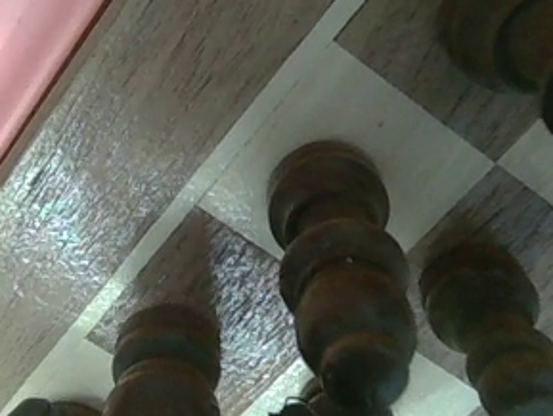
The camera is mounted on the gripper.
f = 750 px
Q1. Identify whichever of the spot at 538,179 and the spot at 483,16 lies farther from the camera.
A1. the spot at 538,179

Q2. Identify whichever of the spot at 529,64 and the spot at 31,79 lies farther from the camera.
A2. the spot at 31,79

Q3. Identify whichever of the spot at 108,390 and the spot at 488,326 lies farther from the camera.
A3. the spot at 108,390

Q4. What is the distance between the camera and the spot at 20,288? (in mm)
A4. 116 mm

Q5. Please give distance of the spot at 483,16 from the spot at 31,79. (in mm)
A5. 65 mm

